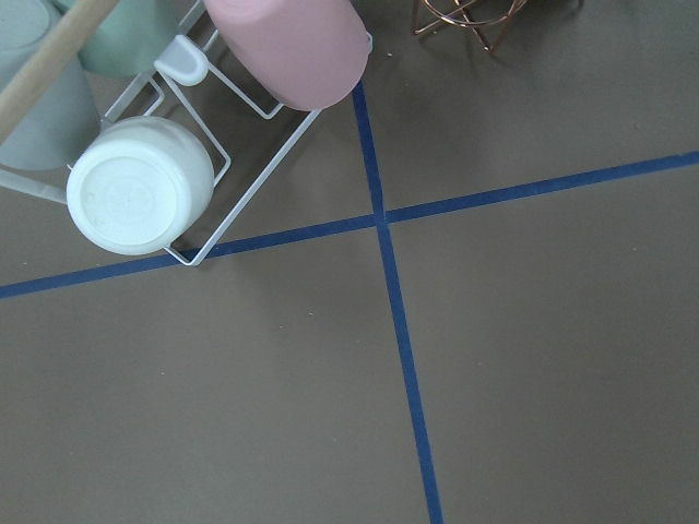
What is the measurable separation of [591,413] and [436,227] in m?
0.182

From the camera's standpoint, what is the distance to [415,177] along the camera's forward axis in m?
0.394

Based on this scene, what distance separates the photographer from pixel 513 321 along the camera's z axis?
0.387 m

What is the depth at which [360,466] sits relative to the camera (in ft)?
1.280

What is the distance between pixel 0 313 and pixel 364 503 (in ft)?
1.071

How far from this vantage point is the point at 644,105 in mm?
387

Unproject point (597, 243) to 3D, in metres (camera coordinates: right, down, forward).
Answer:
(0.188, -0.016, 0.386)

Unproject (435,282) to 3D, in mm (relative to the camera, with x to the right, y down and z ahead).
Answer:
(66, 13, 391)

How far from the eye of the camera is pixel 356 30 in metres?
0.310

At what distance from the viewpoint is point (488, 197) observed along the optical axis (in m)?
0.391

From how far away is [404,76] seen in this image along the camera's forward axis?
1.301 ft

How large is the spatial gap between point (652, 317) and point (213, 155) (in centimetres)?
35.9

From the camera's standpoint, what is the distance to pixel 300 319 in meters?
0.396

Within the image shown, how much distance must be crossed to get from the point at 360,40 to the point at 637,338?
29.5cm

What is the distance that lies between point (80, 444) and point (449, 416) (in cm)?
29.1

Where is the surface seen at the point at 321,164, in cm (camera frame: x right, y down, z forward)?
(-2.2, -7.9, 39.8)

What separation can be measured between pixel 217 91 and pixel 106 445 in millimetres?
294

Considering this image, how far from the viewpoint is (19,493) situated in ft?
1.321
